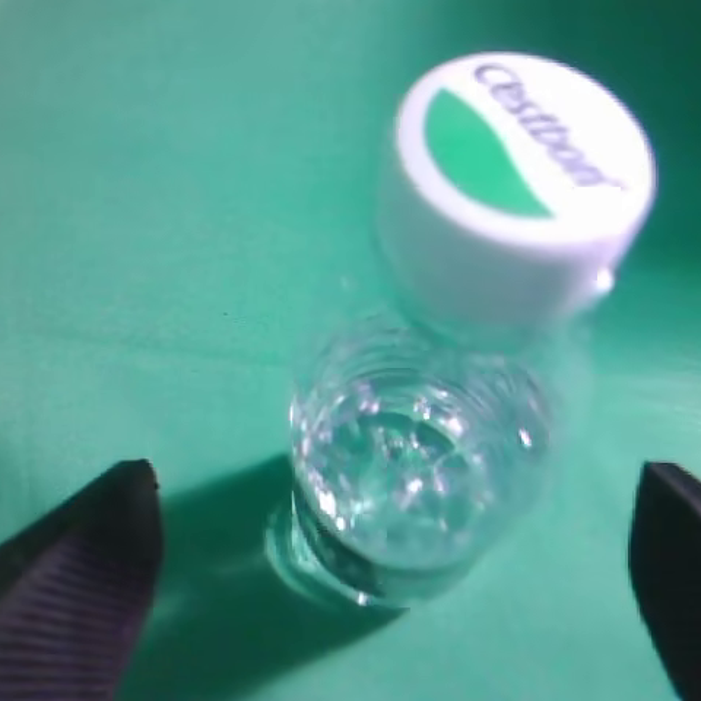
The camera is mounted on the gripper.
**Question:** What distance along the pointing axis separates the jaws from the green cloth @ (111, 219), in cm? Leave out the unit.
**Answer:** 17.1

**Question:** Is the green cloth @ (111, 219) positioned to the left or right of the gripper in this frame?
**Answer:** left

